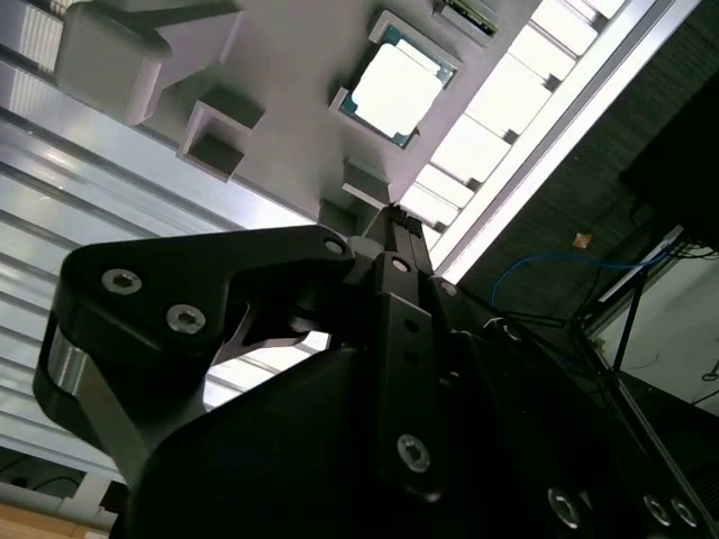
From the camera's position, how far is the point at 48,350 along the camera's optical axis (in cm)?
8.0

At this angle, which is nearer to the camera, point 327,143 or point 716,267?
point 327,143

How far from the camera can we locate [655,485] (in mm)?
84

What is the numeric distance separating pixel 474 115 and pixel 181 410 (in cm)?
26.6

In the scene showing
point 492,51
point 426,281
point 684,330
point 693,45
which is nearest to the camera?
point 426,281

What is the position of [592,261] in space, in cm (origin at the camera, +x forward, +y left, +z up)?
(127.8, -67.8, 1.4)

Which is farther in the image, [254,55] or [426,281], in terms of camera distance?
[254,55]

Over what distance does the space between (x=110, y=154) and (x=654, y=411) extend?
5.908ft

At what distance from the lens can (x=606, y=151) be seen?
1104 millimetres

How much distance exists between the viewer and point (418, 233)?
0.166 metres

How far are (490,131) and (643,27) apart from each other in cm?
10.1

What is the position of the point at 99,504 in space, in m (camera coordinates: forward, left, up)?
(0.852, 0.501, -0.463)

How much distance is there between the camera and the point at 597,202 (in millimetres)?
1180

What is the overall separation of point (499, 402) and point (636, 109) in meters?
1.226

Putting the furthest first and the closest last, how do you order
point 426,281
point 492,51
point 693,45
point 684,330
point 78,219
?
point 684,330, point 693,45, point 78,219, point 492,51, point 426,281

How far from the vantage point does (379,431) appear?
6.6 centimetres

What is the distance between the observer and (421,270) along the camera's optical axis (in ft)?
0.452

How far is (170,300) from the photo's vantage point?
0.077 meters

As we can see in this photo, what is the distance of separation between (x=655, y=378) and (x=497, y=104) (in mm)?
1444

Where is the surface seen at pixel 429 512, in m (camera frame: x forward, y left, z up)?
(0.061, -0.010, -0.034)

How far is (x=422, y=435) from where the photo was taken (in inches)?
2.73

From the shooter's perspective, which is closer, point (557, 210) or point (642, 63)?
point (642, 63)
